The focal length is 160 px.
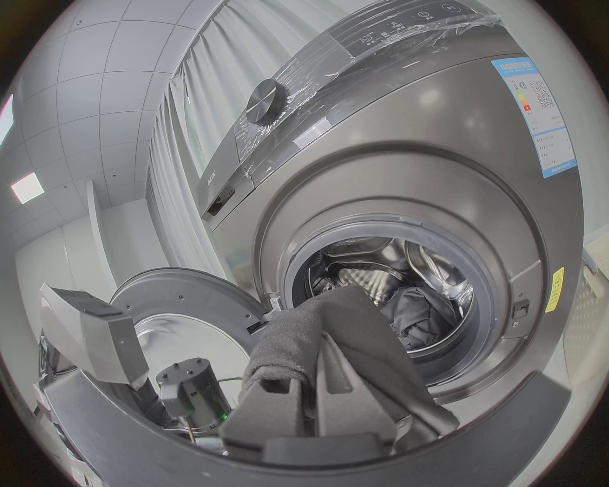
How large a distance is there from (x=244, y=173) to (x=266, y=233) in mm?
96

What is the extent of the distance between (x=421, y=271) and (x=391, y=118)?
403 millimetres

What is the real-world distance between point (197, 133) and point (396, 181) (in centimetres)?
149.3

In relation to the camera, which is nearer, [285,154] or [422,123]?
[422,123]

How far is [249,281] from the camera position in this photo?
0.337 metres

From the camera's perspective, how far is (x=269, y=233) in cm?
25.3

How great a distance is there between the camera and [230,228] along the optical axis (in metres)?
0.304

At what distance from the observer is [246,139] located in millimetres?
202

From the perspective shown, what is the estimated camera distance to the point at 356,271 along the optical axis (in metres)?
0.532

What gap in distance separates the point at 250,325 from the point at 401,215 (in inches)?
11.81

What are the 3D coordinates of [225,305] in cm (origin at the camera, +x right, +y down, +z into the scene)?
(-14.5, 11.3, 27.2)

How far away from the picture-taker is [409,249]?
387mm

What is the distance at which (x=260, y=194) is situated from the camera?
8.89 inches

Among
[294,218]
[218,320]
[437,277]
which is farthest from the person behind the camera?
[437,277]

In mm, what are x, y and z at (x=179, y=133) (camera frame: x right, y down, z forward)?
(-1117, -978, 1074)

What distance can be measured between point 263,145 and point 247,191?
0.076m

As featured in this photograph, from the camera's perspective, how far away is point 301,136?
0.160 m

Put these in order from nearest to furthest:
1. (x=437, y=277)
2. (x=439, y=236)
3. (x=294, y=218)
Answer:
(x=439, y=236) < (x=294, y=218) < (x=437, y=277)

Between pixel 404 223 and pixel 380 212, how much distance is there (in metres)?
0.027

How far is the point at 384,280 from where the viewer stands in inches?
18.28

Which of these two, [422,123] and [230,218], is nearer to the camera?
[422,123]

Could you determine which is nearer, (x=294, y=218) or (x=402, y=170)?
(x=402, y=170)

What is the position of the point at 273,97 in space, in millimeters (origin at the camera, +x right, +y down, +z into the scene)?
(-34, -161, 143)
